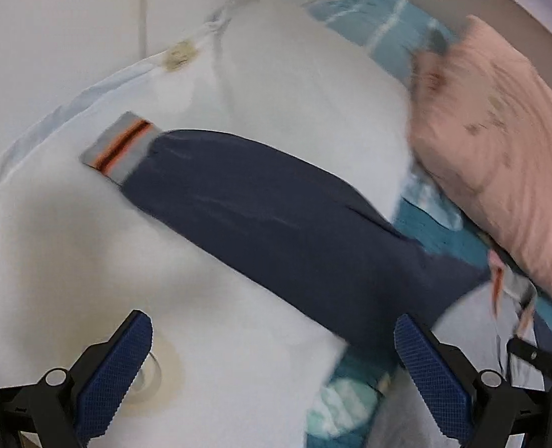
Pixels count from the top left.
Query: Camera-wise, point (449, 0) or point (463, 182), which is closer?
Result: Point (463, 182).
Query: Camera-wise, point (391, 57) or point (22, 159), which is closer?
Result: Point (22, 159).
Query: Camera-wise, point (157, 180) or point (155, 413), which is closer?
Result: Point (155, 413).
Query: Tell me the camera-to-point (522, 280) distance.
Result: 44 centimetres.
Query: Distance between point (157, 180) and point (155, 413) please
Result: 19 centimetres.
